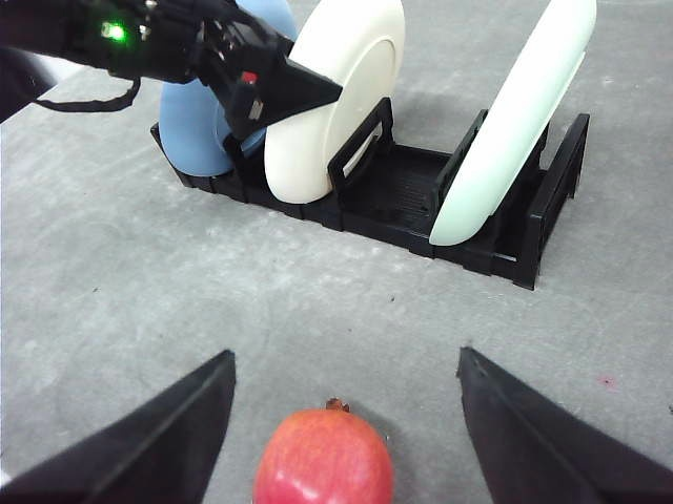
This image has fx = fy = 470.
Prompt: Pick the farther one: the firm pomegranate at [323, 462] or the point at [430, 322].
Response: point at [430, 322]

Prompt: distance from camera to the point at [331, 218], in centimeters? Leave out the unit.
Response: 44

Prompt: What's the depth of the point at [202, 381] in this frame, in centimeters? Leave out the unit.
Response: 10

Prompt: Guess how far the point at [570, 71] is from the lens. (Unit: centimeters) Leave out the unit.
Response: 27

